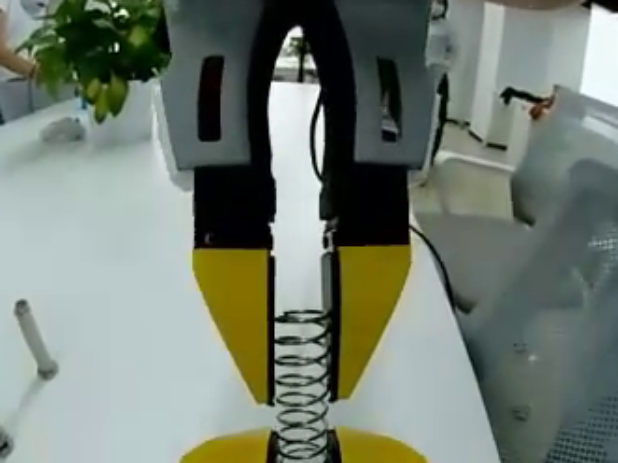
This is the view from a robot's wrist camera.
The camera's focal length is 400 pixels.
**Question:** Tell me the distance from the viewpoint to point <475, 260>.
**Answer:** 37.7 inches from the camera.

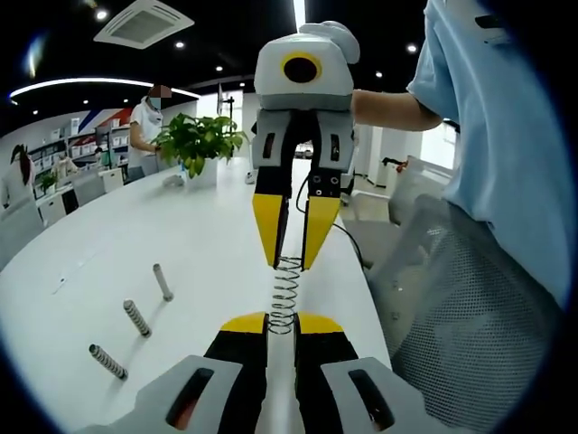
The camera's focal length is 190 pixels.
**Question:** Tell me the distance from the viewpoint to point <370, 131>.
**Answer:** 167.1 inches from the camera.

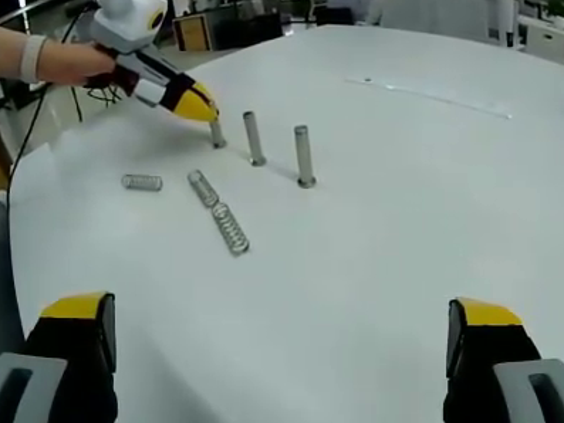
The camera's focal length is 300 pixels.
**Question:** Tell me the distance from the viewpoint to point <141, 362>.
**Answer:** 6.4 inches from the camera.

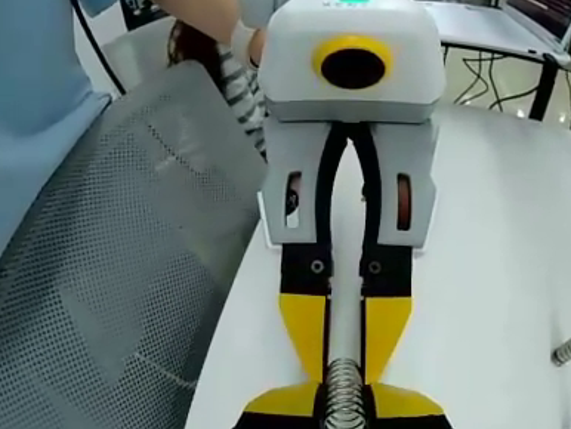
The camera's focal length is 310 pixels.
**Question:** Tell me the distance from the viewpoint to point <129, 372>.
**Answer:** 7.9 inches from the camera.

